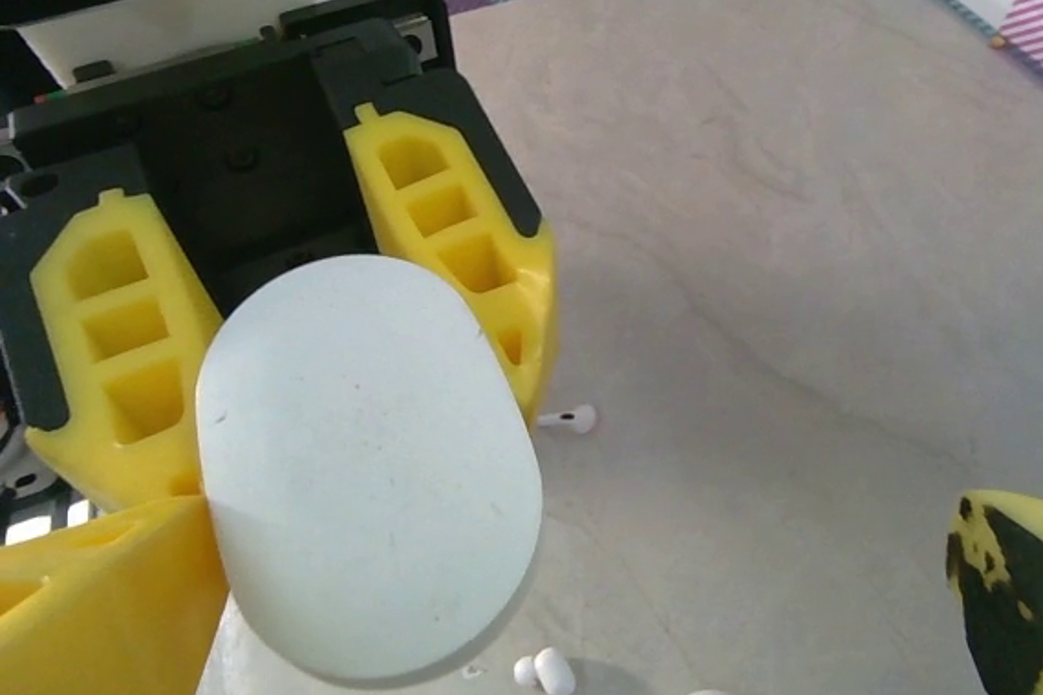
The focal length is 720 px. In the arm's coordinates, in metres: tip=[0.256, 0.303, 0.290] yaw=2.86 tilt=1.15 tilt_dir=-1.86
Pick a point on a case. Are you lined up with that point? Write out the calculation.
Case: at (365, 461)
Spot straight below the gripper: below the picture
Gap right in the picture ~ -0.028 m
Gap up in the picture ~ 0.006 m
Picture right, in the arm's axes = (cos(yaw), sin(yaw)) = (cos(2.86), sin(2.86)) = (-0.961, 0.278)
Picture up, in the arm's axes = (-sin(yaw), cos(yaw)) = (-0.278, -0.961)
Move = gap right * picture right + gap up * picture up = -0.028 * (-0.961, 0.278) + 0.006 * (-0.278, -0.961) = (0.025, -0.014) m
New position = tip + move = (0.256, 0.303) + (0.025, -0.014) = (0.281, 0.289) m
Length of the move = sqrt(0.025**2 + (-0.014)**2) = 0.029 m
Lined up (within 0.02 m)? 0.029 >= 0.02, so no
